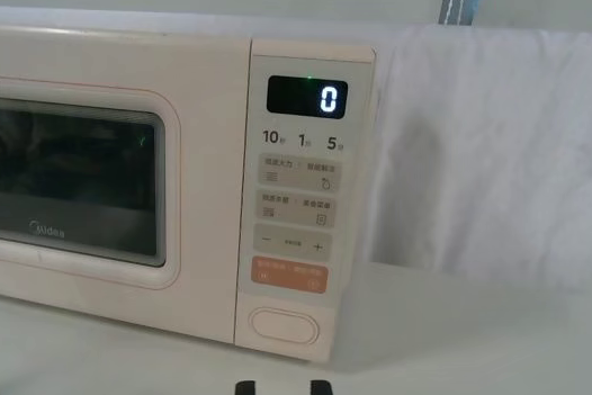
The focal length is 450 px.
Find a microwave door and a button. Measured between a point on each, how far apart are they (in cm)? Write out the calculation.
Microwave door: at (37, 188), depth ≈ 37.3 cm
Button: at (285, 321), depth ≈ 35.6 cm
Difference across the image ≈ 23.5 cm
Depth difference = 37.3 − 35.6 = 1.7 cm
Distance = √(difference across the image² + depth difference²) = √(23.5² + 1.7²) = 23.6 cm
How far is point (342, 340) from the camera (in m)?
0.423
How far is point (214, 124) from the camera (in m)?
0.313
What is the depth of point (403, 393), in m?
0.359
